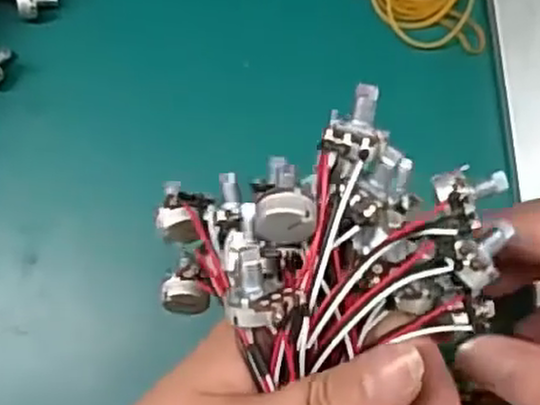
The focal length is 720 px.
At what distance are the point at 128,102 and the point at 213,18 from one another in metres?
0.06

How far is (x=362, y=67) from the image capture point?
36.6 centimetres

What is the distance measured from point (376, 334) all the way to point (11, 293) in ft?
0.73

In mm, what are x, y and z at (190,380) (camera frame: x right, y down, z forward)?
(-23, 52, 208)

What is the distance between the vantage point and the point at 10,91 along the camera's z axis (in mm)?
384

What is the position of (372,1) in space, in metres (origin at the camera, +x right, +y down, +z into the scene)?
(0.050, -0.095, 0.363)

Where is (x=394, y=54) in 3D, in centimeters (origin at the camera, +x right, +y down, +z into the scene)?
(6.1, -7.0, 36.2)

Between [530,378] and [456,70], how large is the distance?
19.4cm

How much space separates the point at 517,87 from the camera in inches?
12.72

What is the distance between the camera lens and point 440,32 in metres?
0.35

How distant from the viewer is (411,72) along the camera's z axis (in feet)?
1.18

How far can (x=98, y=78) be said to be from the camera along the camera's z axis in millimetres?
384

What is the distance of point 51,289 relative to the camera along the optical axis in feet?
1.19

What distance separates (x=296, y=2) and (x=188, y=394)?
232mm

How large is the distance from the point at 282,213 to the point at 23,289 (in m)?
0.21

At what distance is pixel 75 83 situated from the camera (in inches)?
15.13

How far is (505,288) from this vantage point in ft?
0.81

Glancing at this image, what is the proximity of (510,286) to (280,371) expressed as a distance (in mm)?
93
